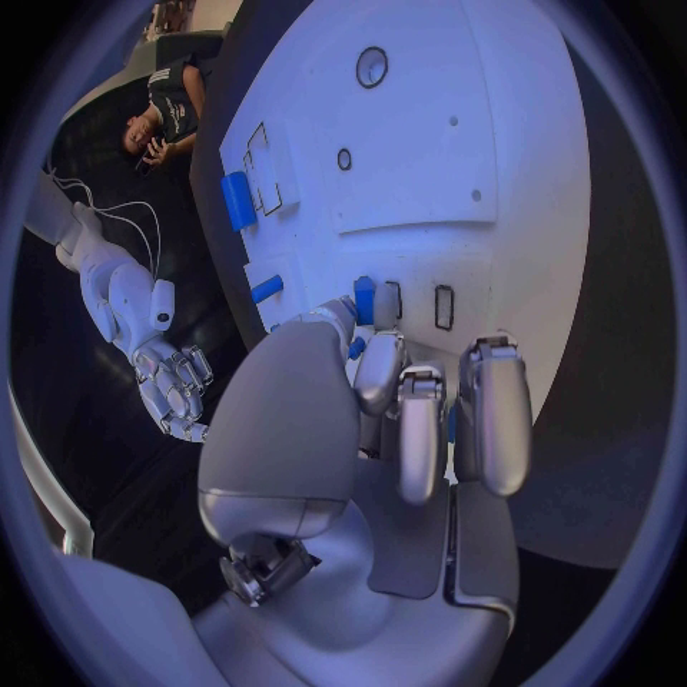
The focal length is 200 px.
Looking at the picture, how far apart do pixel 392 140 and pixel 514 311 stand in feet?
0.338

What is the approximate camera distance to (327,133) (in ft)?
0.346

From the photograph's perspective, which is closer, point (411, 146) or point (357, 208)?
point (411, 146)

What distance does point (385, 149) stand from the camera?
89mm

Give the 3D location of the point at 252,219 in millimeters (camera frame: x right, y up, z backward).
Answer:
(-119, 126, -211)

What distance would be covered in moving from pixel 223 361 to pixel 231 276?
2.561 ft

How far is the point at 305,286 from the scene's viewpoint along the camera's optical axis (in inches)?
8.48

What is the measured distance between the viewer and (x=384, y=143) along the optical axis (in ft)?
0.287

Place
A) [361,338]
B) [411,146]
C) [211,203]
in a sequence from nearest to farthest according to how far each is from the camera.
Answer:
1. [411,146]
2. [361,338]
3. [211,203]

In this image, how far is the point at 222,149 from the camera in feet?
0.678

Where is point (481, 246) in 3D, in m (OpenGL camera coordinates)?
(0.073, 0.042, -0.086)

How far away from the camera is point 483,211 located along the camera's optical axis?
0.073 metres

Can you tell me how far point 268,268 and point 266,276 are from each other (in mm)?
15

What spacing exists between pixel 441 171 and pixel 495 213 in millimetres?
32

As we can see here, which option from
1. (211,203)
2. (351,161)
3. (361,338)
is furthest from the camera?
(211,203)

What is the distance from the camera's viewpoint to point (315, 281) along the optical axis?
198mm

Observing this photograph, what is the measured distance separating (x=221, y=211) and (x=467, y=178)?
0.412 metres

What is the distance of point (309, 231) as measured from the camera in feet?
0.559

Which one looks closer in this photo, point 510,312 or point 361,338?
point 510,312

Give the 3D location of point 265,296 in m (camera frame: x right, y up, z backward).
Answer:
(-0.094, 0.044, -0.211)

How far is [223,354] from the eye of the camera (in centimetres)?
100.2

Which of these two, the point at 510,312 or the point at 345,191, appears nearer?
the point at 510,312

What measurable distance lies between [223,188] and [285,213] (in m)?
0.098
